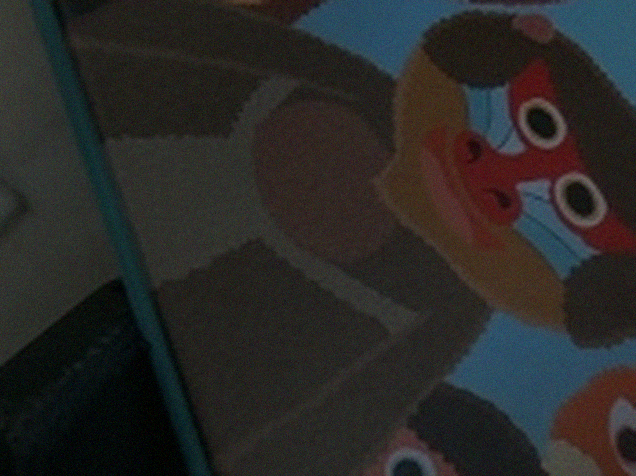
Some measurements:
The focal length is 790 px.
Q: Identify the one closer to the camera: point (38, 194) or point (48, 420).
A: Point (48, 420).
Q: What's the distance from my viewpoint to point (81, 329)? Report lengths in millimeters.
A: ~80 millimetres.
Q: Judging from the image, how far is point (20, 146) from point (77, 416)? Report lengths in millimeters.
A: ~107 millimetres.
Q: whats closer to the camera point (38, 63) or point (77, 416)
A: Point (77, 416).
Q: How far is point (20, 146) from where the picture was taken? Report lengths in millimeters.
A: ~166 millimetres.
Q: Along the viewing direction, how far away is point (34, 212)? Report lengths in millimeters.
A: ~163 millimetres.
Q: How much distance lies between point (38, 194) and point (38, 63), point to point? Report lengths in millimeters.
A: ~28 millimetres.
